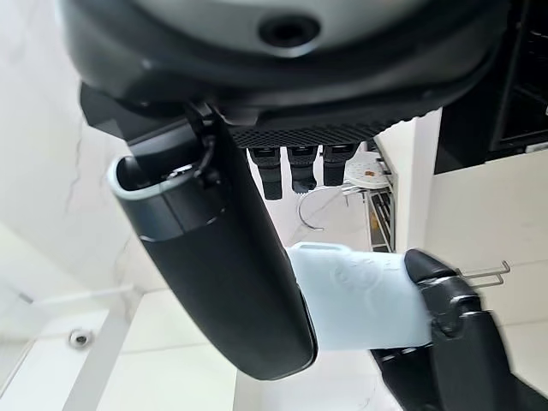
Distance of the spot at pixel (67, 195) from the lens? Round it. 94 centimetres
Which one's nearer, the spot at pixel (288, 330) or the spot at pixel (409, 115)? The spot at pixel (409, 115)
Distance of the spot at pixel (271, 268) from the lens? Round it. 8 centimetres
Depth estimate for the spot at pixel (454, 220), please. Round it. 63 centimetres
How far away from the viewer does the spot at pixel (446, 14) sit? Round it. 4 centimetres
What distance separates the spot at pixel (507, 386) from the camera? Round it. 12 centimetres
